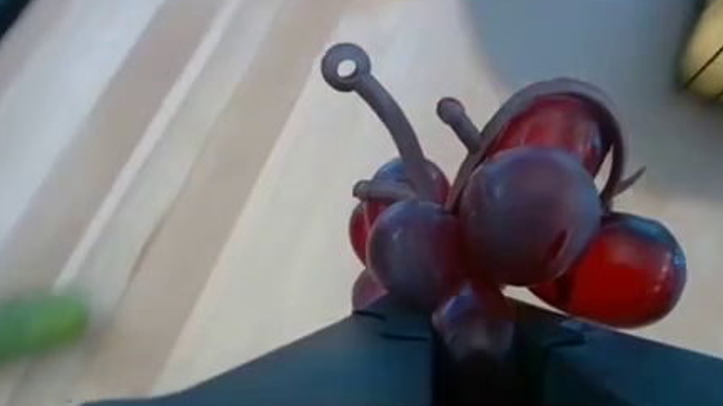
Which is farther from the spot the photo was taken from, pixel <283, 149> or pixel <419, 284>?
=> pixel <283, 149>
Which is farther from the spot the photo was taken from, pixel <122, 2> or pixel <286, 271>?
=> pixel <122, 2>
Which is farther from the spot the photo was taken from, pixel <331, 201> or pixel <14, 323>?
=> pixel <331, 201>
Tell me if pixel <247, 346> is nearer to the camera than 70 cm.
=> yes
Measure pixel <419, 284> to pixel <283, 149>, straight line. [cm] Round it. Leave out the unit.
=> 33
